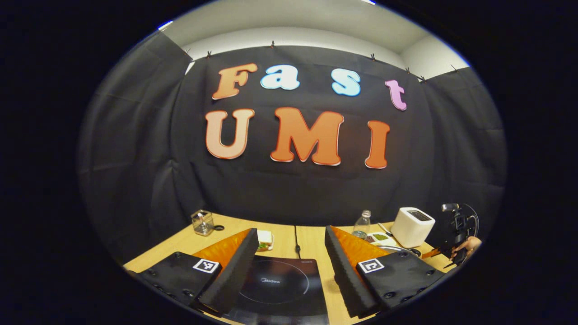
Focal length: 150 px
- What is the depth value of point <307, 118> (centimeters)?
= 64.1
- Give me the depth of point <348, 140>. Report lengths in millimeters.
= 636
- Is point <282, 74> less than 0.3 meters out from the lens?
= No.
